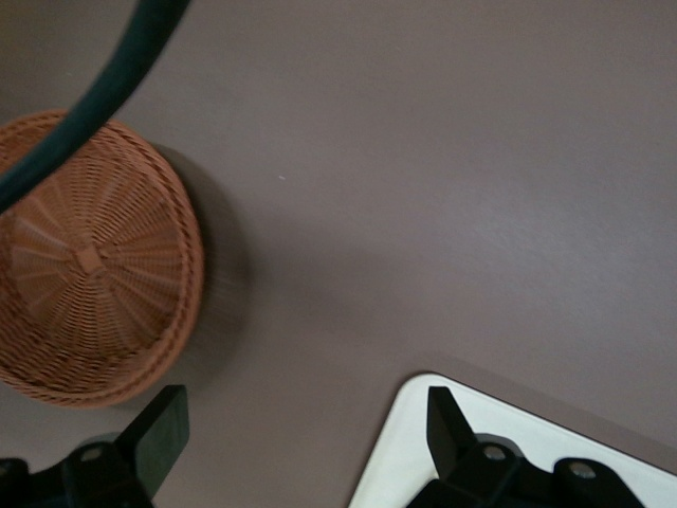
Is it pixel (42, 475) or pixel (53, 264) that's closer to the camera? pixel (42, 475)
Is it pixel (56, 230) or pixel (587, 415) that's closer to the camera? pixel (587, 415)
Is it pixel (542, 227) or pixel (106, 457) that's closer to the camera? pixel (106, 457)
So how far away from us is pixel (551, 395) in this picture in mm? 388
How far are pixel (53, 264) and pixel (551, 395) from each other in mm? 533
